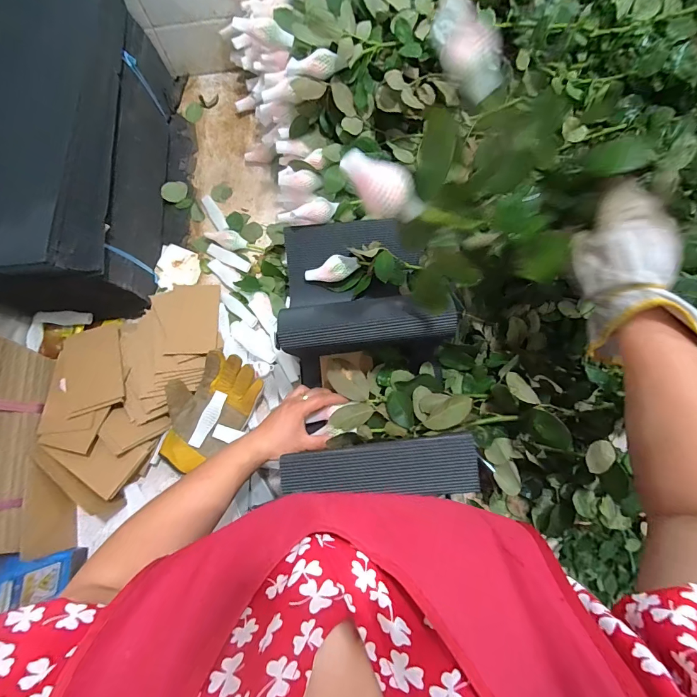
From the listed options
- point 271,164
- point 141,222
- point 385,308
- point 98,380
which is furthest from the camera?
point 271,164

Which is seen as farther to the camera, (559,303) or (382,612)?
(559,303)

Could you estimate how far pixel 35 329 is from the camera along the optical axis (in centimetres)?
65.2

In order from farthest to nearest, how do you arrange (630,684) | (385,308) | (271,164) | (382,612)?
1. (271,164)
2. (385,308)
3. (382,612)
4. (630,684)

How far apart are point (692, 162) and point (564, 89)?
0.237 m

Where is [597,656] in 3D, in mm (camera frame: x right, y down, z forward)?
(120, 149, 175)

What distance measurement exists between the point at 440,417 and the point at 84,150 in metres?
0.645

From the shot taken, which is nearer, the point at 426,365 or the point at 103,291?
the point at 426,365

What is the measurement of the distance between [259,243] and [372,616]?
633 mm

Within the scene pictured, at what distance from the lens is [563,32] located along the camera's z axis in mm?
545

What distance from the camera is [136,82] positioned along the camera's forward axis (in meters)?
0.685

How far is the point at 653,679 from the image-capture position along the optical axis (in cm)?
16.4

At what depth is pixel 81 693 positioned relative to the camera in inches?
7.08

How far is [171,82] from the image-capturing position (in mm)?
808

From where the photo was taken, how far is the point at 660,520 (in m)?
0.302

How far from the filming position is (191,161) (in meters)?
0.773

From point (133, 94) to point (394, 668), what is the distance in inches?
35.71

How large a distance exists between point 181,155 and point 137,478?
2.134 ft

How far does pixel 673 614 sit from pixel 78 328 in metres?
0.822

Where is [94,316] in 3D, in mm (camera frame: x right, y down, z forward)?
(-456, -57, 649)

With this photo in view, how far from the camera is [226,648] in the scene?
0.192m

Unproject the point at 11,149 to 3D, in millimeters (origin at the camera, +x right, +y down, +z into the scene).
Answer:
(-491, -289, 526)

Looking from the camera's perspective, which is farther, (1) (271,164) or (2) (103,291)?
(1) (271,164)
